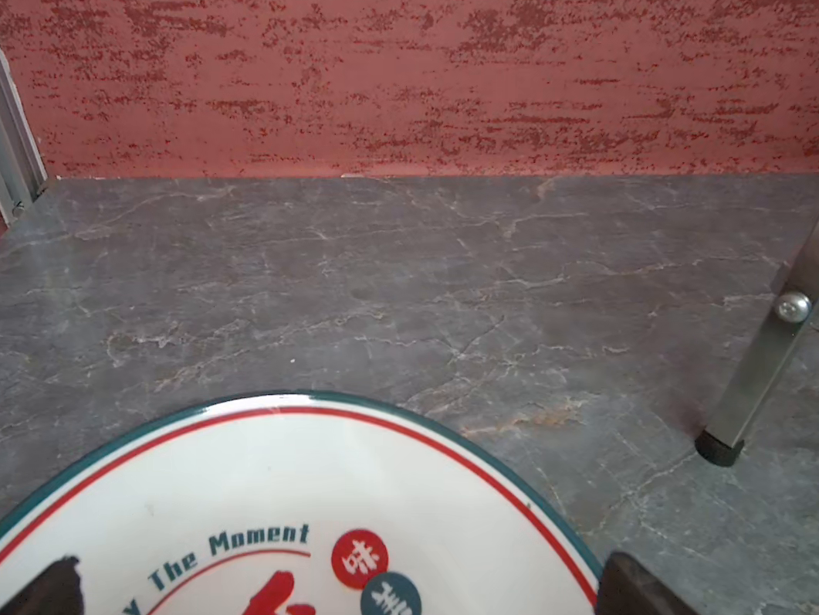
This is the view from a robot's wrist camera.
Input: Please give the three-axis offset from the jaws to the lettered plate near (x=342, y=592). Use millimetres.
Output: Right: 1 millimeter / down: 66 millimeters / forward: 43 millimeters.
